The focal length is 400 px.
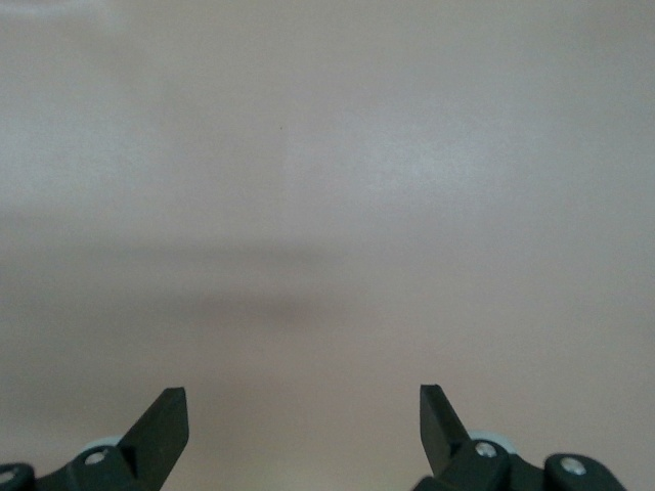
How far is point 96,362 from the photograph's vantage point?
669 mm

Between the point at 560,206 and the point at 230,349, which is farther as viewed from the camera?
the point at 230,349

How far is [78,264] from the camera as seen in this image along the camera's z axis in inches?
25.90

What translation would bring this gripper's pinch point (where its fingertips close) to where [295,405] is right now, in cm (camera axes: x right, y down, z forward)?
(-4.7, 20.5, 49.6)

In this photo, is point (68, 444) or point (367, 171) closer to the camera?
point (367, 171)

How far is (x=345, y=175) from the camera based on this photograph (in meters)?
0.62

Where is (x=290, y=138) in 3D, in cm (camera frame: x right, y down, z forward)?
(-6.2, -16.8, 61.3)

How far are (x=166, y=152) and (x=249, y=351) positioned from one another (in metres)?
0.35

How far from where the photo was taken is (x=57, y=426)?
2.215 feet

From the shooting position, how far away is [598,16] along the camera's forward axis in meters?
0.56

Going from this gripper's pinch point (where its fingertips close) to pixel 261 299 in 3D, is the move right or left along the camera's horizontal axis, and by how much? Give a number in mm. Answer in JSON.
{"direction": "left", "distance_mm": 101}

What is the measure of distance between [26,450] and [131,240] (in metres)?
0.41

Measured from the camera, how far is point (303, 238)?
24.89 inches

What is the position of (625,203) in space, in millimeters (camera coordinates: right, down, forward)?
(447, -67, 593)

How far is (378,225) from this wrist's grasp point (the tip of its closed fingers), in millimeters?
475

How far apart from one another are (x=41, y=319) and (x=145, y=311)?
0.19m

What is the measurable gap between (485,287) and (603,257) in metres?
0.18

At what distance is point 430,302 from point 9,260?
70.8cm

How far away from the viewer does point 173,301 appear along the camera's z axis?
65.5 centimetres

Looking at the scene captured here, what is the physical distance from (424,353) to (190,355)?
38.6 centimetres

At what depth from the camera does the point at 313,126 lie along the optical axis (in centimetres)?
60.9

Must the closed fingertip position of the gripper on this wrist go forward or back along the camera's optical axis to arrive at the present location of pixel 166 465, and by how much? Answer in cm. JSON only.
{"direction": "back", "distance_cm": 3.5}

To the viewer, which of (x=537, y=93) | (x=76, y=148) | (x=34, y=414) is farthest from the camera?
(x=34, y=414)

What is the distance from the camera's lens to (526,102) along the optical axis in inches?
23.01

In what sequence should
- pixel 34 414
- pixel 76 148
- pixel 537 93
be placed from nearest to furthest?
pixel 537 93 < pixel 76 148 < pixel 34 414

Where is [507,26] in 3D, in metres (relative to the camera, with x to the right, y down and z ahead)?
(0.258, -0.323, 0.572)
